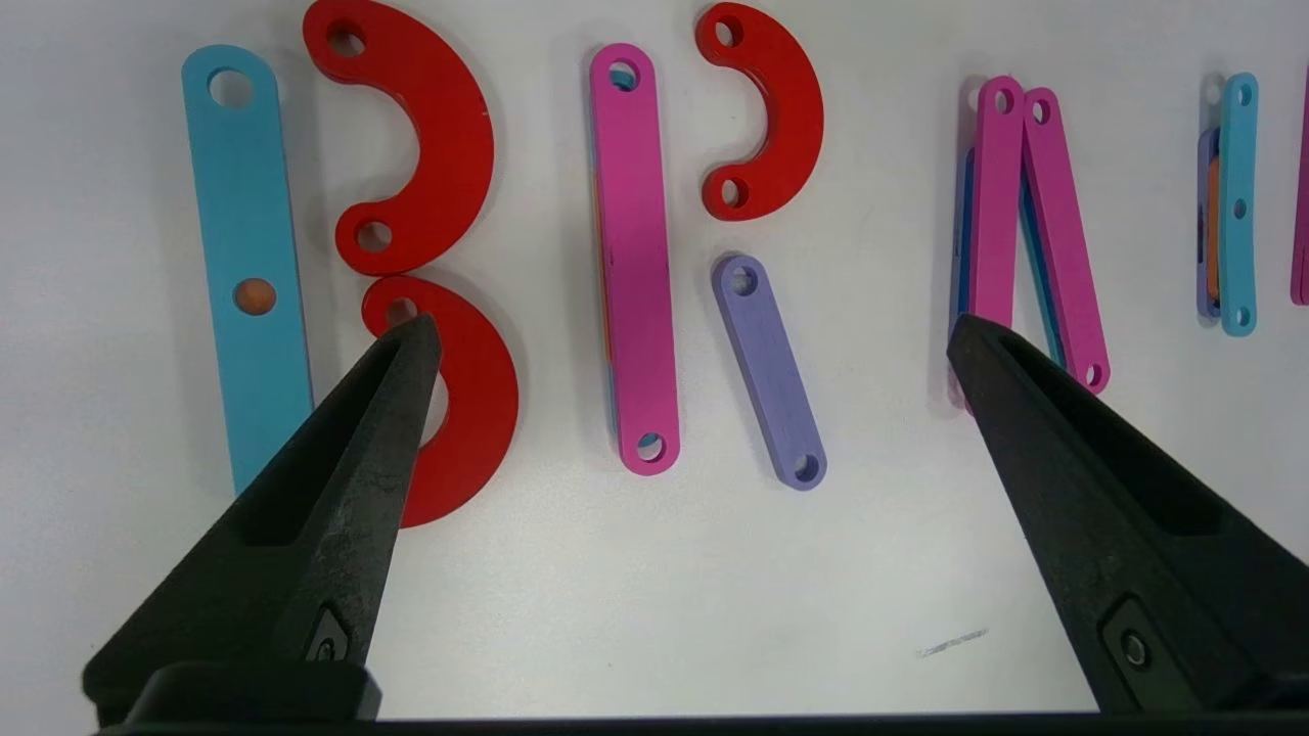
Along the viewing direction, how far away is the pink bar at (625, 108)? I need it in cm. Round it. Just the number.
20
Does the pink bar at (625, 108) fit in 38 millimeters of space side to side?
Yep
